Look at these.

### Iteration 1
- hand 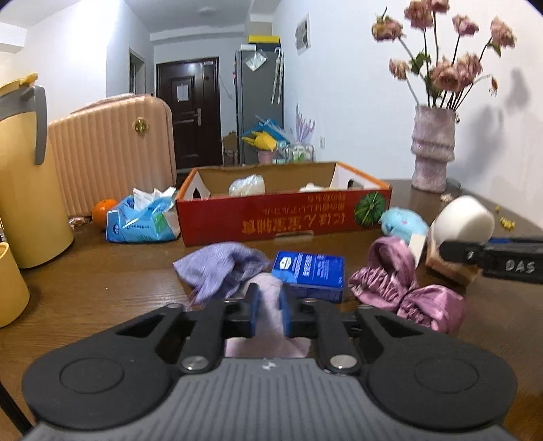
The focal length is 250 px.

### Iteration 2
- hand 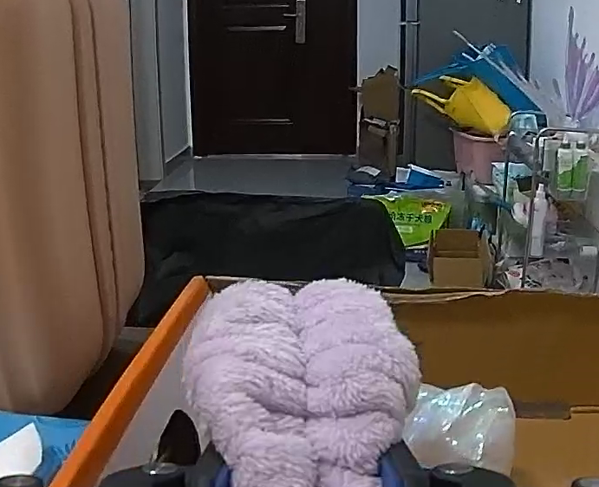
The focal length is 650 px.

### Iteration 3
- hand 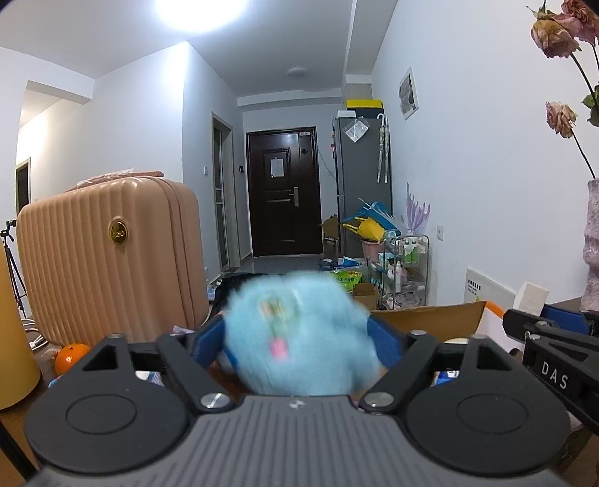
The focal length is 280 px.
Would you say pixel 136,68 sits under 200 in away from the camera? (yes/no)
Yes
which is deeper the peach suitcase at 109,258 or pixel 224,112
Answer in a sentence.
That's pixel 224,112.
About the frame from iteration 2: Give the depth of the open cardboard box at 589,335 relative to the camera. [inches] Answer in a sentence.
It's 11.7 in away.
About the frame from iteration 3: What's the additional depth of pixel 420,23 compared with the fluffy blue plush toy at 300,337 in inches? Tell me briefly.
Just about 44.0 in.
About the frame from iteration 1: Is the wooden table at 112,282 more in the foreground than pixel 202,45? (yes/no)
Yes
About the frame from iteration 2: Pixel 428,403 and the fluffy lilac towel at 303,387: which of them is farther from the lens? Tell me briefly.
Pixel 428,403, I'd say.
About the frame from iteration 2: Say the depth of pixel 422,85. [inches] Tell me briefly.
About 103.8 in.
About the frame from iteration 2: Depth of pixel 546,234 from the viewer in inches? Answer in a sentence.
It's about 73.0 in away.
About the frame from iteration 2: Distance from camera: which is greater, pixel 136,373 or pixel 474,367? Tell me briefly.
Probably pixel 474,367.
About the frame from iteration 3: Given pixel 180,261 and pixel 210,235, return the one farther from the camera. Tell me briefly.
Pixel 210,235.
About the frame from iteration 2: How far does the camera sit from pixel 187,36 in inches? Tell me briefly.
Looks like 174.3 in.
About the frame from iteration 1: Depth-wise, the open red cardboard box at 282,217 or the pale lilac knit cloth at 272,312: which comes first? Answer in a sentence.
I'd say the pale lilac knit cloth.
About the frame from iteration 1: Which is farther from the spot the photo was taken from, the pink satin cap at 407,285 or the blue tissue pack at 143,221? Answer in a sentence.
The blue tissue pack, it's more distant.
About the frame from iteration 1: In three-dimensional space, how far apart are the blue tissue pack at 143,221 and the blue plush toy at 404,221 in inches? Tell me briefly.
Best guess: 15.4 in.
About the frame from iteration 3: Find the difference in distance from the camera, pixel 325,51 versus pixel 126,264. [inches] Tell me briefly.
Something like 95.7 in.
